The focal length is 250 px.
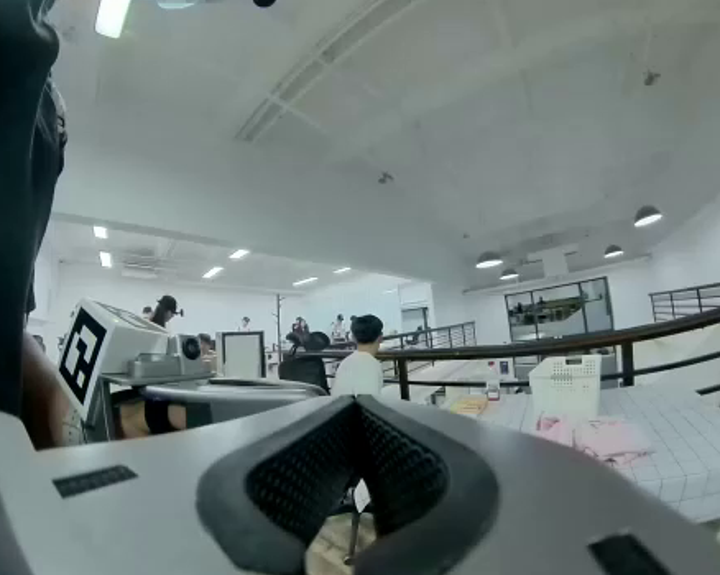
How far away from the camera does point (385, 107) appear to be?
7.829ft

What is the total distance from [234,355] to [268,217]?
1.618m

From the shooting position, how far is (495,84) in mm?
2042

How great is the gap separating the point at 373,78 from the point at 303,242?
207.8 centimetres

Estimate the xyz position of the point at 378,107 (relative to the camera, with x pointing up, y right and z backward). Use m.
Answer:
(2.032, 0.217, -2.378)

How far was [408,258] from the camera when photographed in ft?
15.939

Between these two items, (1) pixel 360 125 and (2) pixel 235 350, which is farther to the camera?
(1) pixel 360 125

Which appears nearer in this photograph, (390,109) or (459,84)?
(459,84)

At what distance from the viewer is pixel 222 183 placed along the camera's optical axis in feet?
7.666

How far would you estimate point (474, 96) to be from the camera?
87.82 inches

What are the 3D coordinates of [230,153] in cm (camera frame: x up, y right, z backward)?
(150.6, -146.5, -236.6)

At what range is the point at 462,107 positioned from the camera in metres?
2.413

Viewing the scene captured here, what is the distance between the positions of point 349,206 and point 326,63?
2132mm

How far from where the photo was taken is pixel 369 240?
4.003 metres

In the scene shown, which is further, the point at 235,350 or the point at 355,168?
the point at 355,168

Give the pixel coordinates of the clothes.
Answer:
(592, 439)

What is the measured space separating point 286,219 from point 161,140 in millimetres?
1669

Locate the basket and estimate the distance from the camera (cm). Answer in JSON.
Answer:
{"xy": [564, 390], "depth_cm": 69.0}

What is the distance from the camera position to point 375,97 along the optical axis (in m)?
2.246
